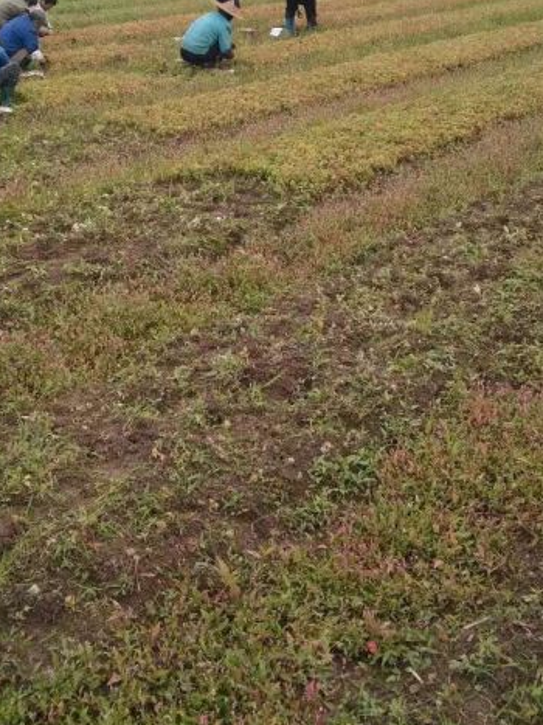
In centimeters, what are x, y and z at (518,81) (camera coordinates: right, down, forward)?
(397, -451, 1242)

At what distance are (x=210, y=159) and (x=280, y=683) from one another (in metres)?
6.90

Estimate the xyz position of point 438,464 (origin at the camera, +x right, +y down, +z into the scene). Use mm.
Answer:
(952, 573, 4693)

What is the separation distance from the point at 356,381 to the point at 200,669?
2363 mm

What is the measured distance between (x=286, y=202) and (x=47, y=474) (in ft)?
15.1

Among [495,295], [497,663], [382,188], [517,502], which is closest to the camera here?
[497,663]

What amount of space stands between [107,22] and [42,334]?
49.7ft

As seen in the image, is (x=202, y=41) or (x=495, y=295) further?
(x=202, y=41)

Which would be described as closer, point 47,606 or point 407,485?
point 47,606

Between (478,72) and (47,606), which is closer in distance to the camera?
(47,606)

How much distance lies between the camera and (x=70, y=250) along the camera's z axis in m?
7.22

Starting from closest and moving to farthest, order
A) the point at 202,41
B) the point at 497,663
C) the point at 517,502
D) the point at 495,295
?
the point at 497,663, the point at 517,502, the point at 495,295, the point at 202,41

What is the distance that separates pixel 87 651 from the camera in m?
3.62

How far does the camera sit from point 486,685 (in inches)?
143

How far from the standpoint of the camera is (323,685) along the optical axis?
356 centimetres

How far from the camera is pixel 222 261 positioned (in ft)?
23.0

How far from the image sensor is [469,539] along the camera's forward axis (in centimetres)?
426

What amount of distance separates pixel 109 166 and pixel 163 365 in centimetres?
444

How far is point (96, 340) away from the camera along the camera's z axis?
575cm

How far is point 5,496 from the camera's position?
14.5 feet

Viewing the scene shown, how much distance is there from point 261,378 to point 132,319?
1250 mm

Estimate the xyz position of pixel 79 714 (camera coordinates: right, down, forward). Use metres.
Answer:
(-0.80, 1.44, 3.41)

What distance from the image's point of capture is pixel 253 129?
34.6 feet
